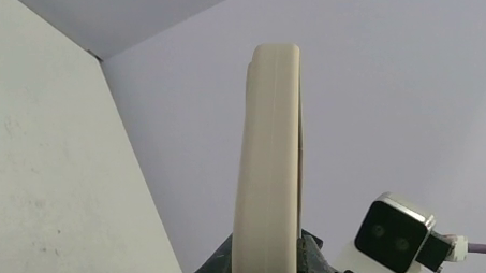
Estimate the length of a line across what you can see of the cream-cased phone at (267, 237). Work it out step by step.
Actual span ≈ 1.3 cm
Edges: (233, 237), (297, 238)
Apparent span = sqrt((297 - 233)^2 + (238 - 237)^2) = 64 px
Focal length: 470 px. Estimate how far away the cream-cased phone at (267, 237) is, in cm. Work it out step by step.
Distance from the camera = focal length * actual span / apparent span = 470 * 1.3 / 64 = 9.5 cm
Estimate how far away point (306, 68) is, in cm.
88.3
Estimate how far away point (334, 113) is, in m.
0.865
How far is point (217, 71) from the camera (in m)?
0.901
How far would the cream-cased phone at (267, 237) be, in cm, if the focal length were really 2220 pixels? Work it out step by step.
Distance from the camera = focal length * actual span / apparent span = 2220 * 1.3 / 64 = 45.1 cm
